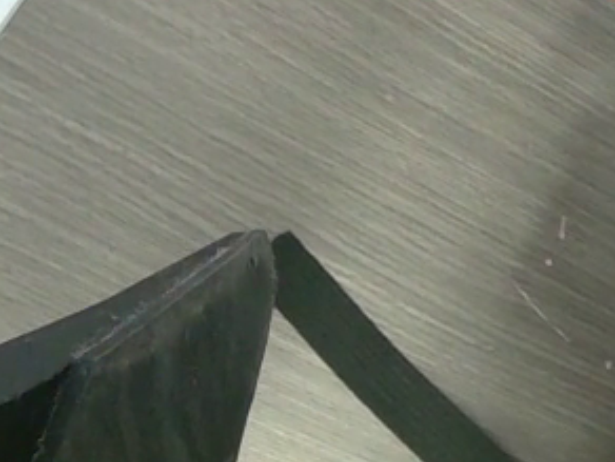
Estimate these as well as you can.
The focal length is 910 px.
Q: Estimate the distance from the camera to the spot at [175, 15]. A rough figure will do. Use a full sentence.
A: From the look of it, the spot at [175, 15] is 40 cm from the camera.
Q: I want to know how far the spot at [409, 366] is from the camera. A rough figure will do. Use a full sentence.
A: The distance between the lens and the spot at [409, 366] is 40 cm.
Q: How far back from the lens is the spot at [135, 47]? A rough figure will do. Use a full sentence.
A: The z-distance from the camera to the spot at [135, 47] is 40 cm.
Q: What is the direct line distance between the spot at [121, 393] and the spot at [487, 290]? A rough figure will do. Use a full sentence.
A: The spot at [121, 393] and the spot at [487, 290] sit about 32 cm from each other.
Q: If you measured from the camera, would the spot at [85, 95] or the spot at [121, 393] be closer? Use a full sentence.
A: Of the spot at [85, 95] and the spot at [121, 393], nearest the camera position is the spot at [121, 393].
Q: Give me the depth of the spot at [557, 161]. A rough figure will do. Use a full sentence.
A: Relative to the camera, the spot at [557, 161] sits at a depth of 42 cm.
